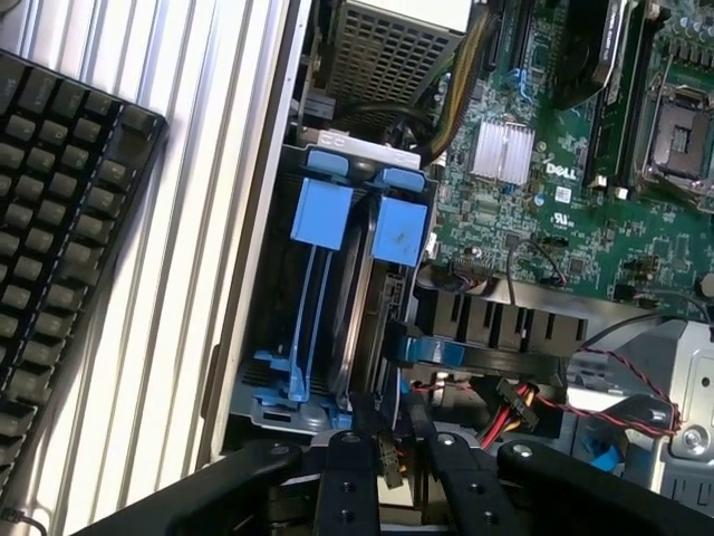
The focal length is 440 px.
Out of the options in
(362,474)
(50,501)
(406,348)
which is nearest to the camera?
(362,474)

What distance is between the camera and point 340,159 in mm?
179

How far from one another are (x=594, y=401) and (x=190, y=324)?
0.280m

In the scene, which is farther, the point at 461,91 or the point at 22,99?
the point at 22,99

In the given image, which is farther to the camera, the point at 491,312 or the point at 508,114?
the point at 508,114

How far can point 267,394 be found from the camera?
209mm

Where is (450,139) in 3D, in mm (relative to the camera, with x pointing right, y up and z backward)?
(55, 79, -258)

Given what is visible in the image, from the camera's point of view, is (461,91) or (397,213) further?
(461,91)

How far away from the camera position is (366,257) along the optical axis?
19.3cm

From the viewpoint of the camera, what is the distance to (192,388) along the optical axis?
33.1cm

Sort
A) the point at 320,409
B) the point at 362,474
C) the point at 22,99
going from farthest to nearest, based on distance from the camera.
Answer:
the point at 22,99 > the point at 320,409 > the point at 362,474

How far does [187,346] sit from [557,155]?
324mm

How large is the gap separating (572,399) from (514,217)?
144 millimetres

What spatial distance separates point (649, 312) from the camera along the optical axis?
36.6 centimetres

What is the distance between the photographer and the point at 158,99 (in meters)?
0.324

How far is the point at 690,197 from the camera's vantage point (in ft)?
1.187

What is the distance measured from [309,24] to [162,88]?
185 millimetres

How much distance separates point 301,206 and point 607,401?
224mm

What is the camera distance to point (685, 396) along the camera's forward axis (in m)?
0.273

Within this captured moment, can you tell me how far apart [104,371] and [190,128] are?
191 millimetres

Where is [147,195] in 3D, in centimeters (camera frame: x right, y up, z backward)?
(-15.4, 5.7, -32.3)

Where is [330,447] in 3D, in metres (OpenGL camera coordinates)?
(-0.006, -0.041, -0.103)

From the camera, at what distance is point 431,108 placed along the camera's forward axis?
0.329 meters
